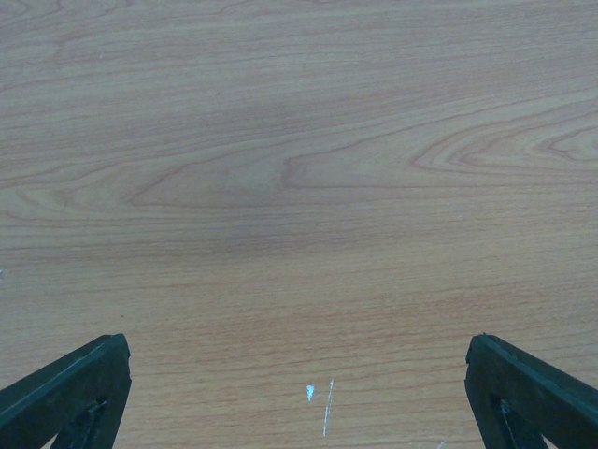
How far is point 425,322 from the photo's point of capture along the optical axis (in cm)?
22.3

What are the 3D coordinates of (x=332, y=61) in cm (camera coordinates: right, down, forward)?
(3.0, -13.3, 29.3)

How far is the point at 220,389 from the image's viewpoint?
0.213m

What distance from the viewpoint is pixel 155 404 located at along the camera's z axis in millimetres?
210

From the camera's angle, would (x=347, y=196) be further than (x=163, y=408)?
Yes

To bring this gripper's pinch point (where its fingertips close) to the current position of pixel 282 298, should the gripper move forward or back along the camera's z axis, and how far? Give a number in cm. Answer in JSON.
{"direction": "forward", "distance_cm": 13.4}

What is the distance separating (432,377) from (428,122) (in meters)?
0.177

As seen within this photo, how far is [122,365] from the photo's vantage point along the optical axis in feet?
0.301

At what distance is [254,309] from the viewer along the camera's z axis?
0.228 meters

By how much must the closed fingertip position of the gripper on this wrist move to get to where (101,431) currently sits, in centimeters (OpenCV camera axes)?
(-4.5, 1.2, -1.3)

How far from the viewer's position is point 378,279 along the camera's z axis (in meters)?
0.232

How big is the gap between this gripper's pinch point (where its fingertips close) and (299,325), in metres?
0.131

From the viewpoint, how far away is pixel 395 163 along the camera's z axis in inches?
10.24

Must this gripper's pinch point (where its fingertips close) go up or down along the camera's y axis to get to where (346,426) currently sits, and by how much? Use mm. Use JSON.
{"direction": "down", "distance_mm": 78}

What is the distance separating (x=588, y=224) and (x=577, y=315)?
0.064 meters

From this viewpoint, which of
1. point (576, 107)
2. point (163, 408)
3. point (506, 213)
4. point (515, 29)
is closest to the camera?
point (163, 408)

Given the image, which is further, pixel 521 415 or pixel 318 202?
pixel 318 202

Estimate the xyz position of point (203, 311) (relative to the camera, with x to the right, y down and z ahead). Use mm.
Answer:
(-58, 53, 228)

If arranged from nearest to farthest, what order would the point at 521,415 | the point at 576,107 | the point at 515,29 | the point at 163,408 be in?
the point at 521,415 → the point at 163,408 → the point at 576,107 → the point at 515,29

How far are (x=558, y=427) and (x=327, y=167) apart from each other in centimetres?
21.3

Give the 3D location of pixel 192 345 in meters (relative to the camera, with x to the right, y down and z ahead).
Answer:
(-0.063, 0.072, 0.221)

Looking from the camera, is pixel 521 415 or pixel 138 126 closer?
pixel 521 415

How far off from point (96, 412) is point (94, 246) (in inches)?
7.39

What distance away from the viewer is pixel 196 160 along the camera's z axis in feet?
0.867

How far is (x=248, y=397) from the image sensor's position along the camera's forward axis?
0.211m

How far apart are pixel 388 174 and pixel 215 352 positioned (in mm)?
164

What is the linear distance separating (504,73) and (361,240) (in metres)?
0.183
